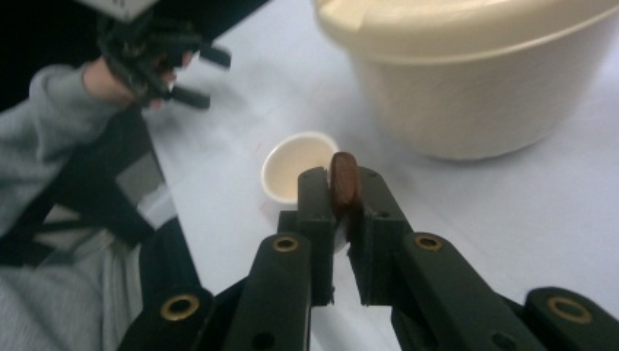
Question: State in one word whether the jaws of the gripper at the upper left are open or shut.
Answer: Open

Question: Camera-to-cup at <297, 164> range?
Answer: 27.1 cm.

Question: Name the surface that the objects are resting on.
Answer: The objects are resting on a white tabletop.

Question: Are the camera and the surface at <156, 171> separated by more than 200 cm?
Answer: No.

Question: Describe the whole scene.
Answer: A dark gripper in the foreground holds a small brown object above a white table. A small cream cup and a large cream container are on the table. At the left, a person in grey clothing has a hand at another dark gripper.

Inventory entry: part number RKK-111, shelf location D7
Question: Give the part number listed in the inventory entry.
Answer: RKK-111

